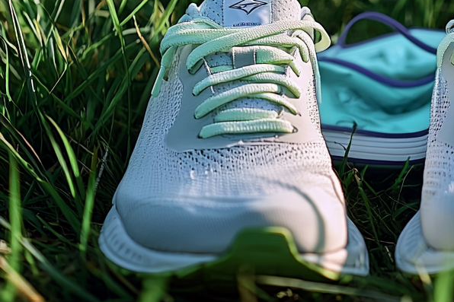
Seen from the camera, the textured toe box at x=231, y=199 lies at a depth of eighteen inches.
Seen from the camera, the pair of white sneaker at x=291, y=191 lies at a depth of eighteen inches.
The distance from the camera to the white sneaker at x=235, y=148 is nineteen inches.
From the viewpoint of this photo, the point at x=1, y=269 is eighteen inches away.
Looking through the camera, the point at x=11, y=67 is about twenty-two inches away.
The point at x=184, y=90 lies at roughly twenty-one inches from the camera.
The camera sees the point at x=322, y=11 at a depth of twenty-six inches.
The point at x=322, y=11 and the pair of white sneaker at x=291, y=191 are eight inches apart.
